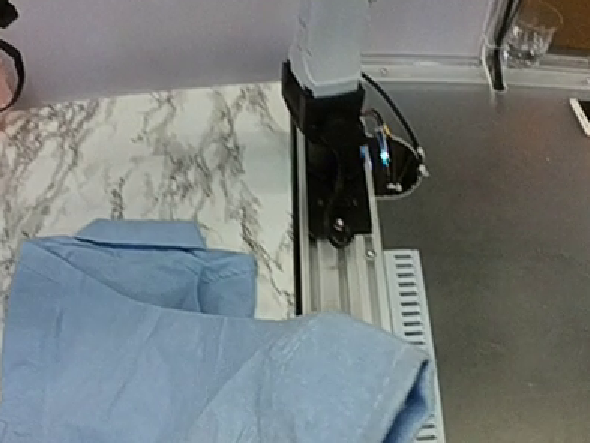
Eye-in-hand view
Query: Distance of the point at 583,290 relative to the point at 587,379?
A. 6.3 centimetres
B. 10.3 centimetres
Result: B
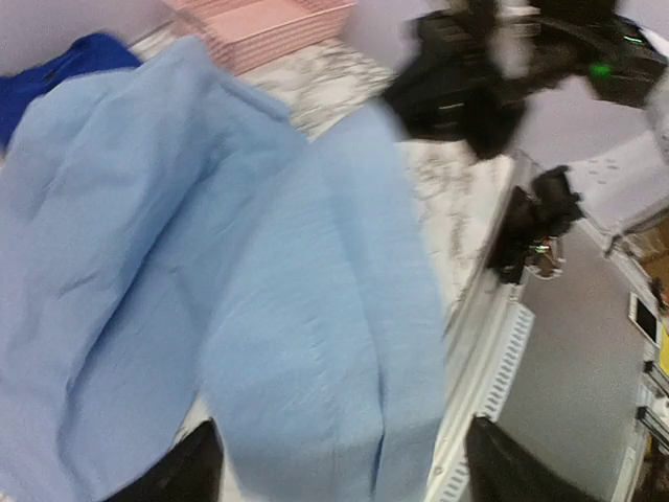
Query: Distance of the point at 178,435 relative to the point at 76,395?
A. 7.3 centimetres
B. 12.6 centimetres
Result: B
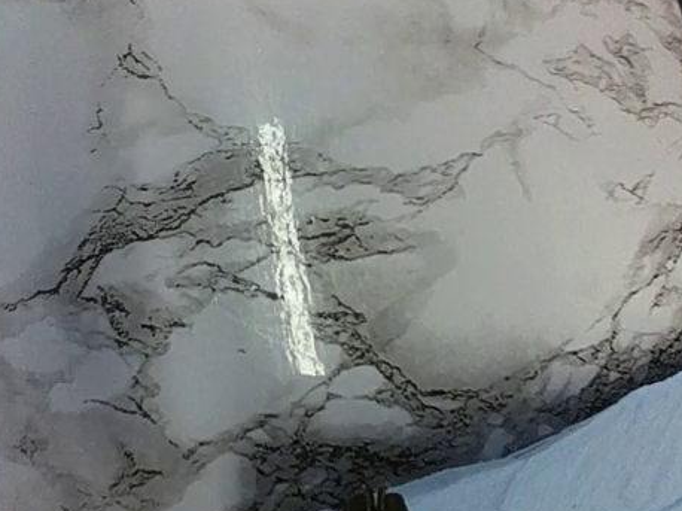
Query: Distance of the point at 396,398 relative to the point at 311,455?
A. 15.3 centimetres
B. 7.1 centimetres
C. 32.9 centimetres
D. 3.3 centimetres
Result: D
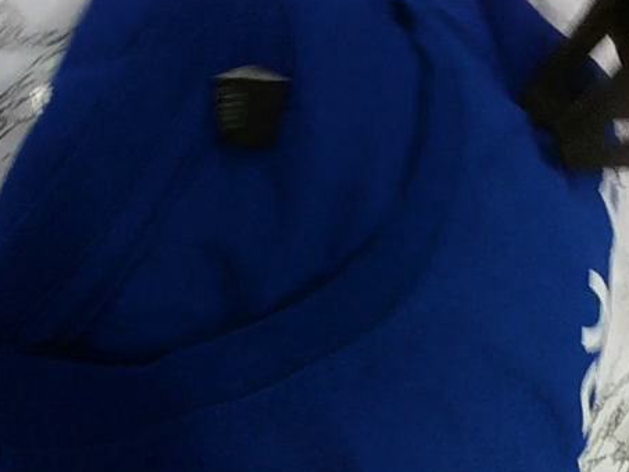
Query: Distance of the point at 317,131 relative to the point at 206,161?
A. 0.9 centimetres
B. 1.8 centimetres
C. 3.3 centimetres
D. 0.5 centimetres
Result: C
